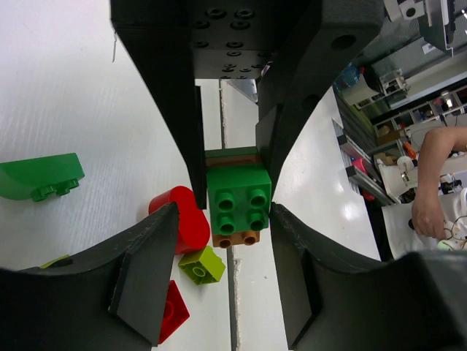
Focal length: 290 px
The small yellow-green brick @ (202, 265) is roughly four centimetres across.
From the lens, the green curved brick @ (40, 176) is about eighteen centimetres away.
